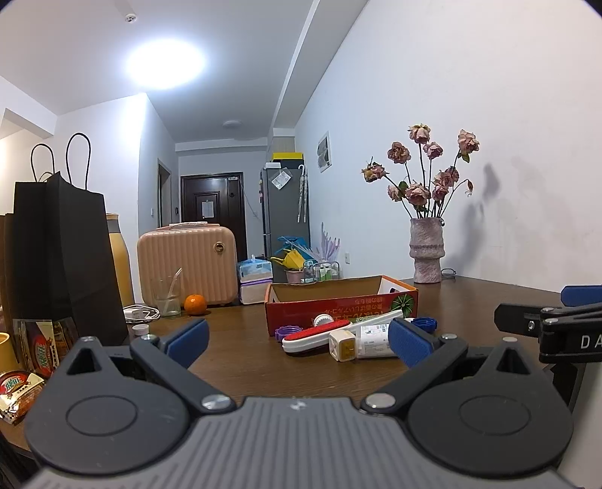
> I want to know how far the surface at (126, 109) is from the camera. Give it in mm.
About 2519mm.
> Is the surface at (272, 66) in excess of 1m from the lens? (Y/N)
Y.
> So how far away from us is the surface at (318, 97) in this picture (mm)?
About 2712mm.
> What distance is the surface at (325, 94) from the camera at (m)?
About 2.486m.
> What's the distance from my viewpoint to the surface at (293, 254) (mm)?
About 3123mm.
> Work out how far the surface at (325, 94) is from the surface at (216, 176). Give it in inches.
About 118.1in.
